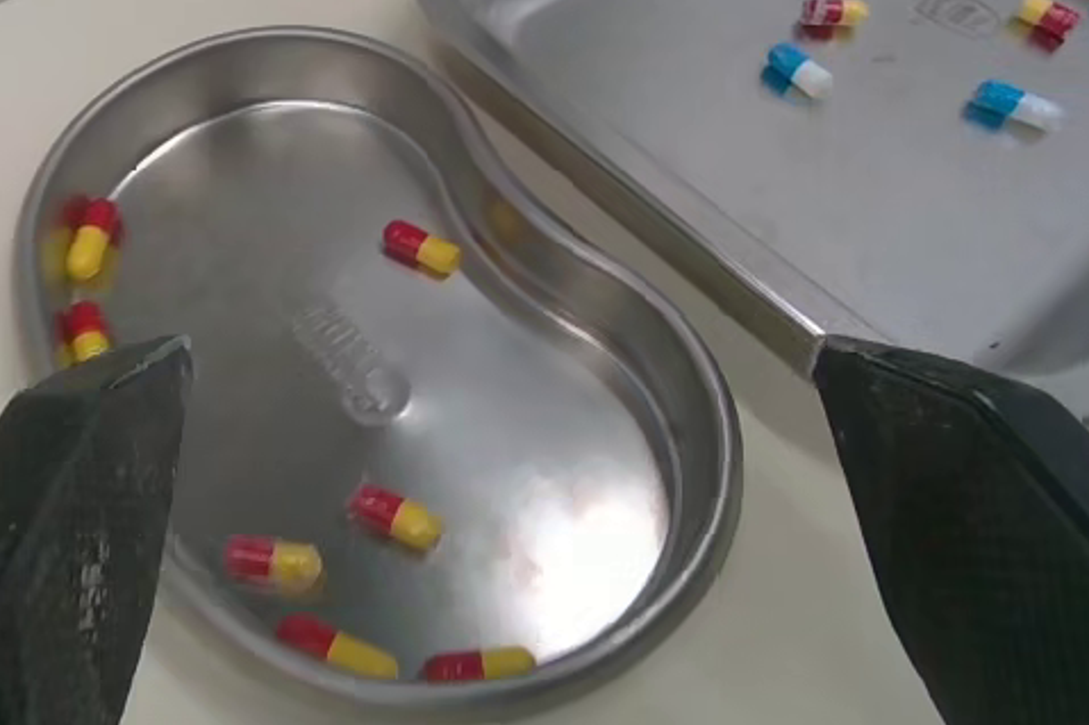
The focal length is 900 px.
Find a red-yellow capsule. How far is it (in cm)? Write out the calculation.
Location: (489, 664)
Edges: (420, 671), (536, 659)
Apparent span = sqrt((536 - 420)^2 + (671 - 659)^2) = 117 px
Real span: about 2.0 cm
Distance = focal length * real span / apparent span = 900 * 2.0 / 117 = 15.4 cm
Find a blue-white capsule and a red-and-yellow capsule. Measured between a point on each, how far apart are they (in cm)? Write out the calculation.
Blue-white capsule: pixel (787, 62), depth: about 25.3 cm
Red-and-yellow capsule: pixel (378, 507), depth: about 17.2 cm
Difference in the image plane: about 15.2 cm
Depth difference = 25.3 - 17.2 = 8.1 cm
Total distance = sqrt(difference in the image plane^2 + depth difference^2) = sqrt(15.2^2 + 8.1^2) = 17.2 cm
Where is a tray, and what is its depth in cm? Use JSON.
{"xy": [530, 394], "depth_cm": 18.7}
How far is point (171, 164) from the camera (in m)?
0.22
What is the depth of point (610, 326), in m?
0.19
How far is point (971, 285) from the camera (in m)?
0.21
